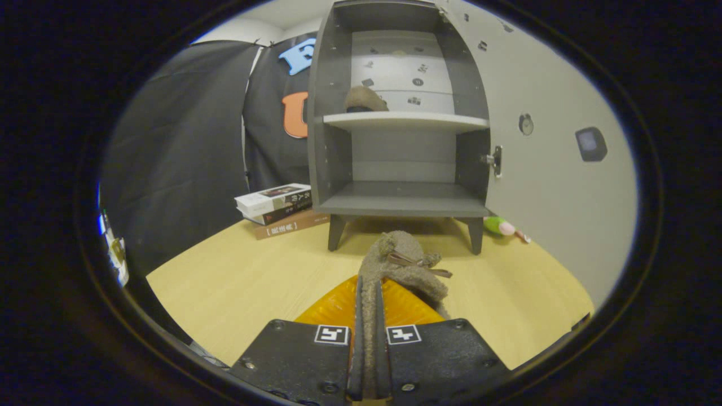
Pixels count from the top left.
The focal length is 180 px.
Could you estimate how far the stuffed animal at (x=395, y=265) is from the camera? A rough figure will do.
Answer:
0.15 metres
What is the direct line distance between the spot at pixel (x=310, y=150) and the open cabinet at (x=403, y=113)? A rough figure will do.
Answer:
0.20 metres
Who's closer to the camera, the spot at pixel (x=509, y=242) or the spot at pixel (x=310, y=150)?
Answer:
the spot at pixel (x=310, y=150)
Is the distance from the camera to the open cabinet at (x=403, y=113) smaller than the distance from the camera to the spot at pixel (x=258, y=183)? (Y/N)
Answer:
Y
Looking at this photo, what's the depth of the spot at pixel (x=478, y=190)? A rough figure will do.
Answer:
0.37 metres
